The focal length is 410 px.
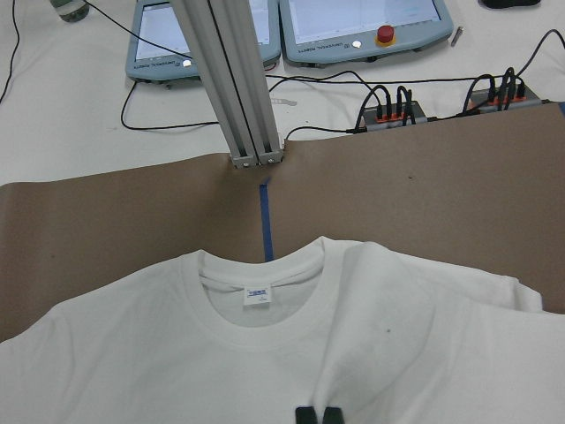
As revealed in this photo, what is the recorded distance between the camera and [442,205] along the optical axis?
48.7 centimetres

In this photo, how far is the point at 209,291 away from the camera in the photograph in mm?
474

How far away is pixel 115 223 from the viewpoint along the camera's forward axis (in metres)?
0.531

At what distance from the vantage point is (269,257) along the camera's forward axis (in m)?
0.484

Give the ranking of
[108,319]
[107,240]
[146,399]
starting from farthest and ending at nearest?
[107,240]
[108,319]
[146,399]

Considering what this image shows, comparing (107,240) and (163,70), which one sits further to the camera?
(163,70)

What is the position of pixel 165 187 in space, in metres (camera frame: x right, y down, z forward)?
(-0.158, -0.031, 0.547)

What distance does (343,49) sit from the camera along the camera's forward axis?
0.721 metres

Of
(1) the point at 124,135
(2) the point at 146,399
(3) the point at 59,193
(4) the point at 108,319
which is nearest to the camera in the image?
(2) the point at 146,399

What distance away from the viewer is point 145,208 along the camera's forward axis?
1.759ft

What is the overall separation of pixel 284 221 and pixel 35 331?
0.320 m

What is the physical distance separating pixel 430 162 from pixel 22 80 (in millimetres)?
820

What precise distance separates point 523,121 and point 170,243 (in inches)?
18.78

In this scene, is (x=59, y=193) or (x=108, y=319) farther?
(x=59, y=193)

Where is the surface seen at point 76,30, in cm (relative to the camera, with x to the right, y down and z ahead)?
(-45.4, -39.5, 89.3)

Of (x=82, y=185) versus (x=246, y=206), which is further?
(x=82, y=185)

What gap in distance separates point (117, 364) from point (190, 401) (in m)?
0.094

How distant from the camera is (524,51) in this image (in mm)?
709

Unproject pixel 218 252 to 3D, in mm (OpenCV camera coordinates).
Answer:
(-79, 50, 496)

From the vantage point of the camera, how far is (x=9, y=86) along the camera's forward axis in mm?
838

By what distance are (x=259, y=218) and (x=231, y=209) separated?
0.039 m

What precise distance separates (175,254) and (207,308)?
8.3cm

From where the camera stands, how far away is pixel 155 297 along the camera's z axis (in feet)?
1.568
